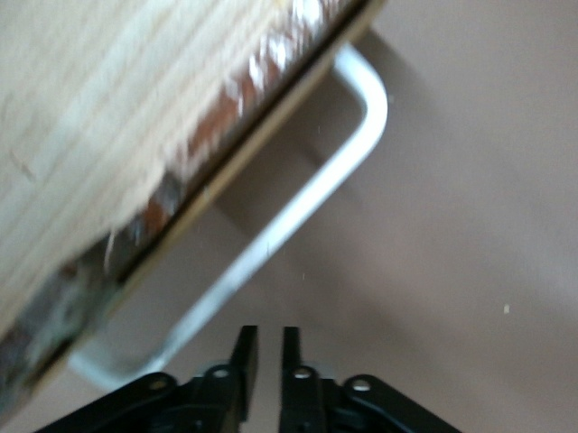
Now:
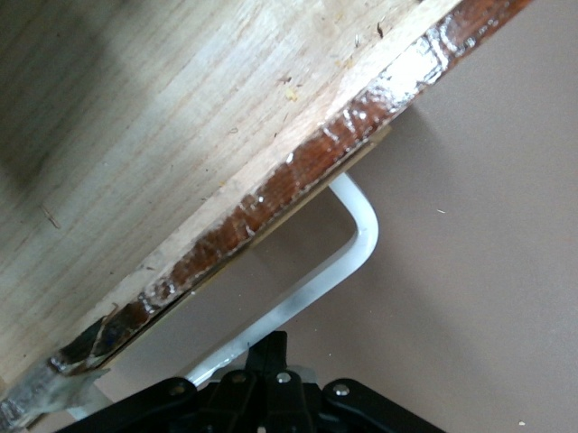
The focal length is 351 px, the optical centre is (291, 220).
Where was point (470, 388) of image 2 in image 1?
[453, 280]
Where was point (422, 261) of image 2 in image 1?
[380, 151]
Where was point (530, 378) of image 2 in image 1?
[508, 255]
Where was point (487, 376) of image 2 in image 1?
[466, 263]
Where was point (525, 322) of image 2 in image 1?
[492, 197]
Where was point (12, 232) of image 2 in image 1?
out of view
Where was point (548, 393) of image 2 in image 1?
[527, 268]
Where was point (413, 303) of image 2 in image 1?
[379, 199]
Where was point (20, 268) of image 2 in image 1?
out of view
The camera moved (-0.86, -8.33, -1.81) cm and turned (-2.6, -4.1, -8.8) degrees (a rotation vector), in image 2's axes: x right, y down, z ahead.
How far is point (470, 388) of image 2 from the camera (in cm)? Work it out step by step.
In image 1: (453, 280)
Lens distortion: small
With the camera's turn undone = (453, 280) rotated by (2.6, 4.1, 8.8) degrees = (473, 292)
Shift in y = 292 - 388 = -96 px
Pixels from centre = 292 - 220 = 72 px
Depth = (focal length * move down - pixels from centre * move ahead) / shift = (351 * (-8.33) - 72 * (-1.81)) / (-96) = (-2923.83 - (-130.32)) / (-96) = -2793.51 / (-96) = 29.1 cm
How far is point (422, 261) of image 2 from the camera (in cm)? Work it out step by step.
In image 1: (380, 151)
Lens distortion: small
With the camera's turn undone = (380, 151) rotated by (2.6, 4.1, 8.8) degrees = (419, 150)
Shift in y = 150 - 261 = -111 px
Pixels from centre = 150 - 220 = -70 px
Depth = (focal length * move down - pixels from centre * move ahead) / shift = (351 * (-8.33) - (-70) * (-1.81)) / (-111) = (-2923.83 - 126.7) / (-111) = -3050.53 / (-111) = 27.5 cm
